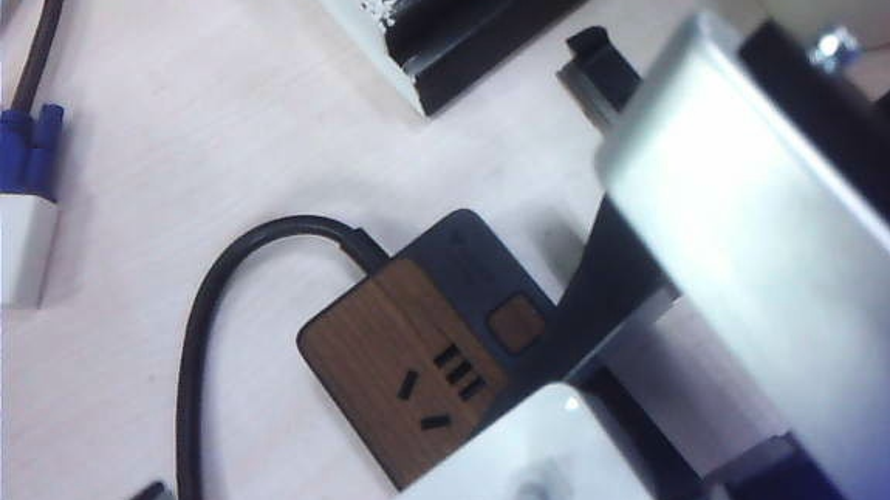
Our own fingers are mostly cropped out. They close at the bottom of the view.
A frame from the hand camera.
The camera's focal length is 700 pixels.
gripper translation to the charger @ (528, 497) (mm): 13 to the right, then 38 down, then 30 forward
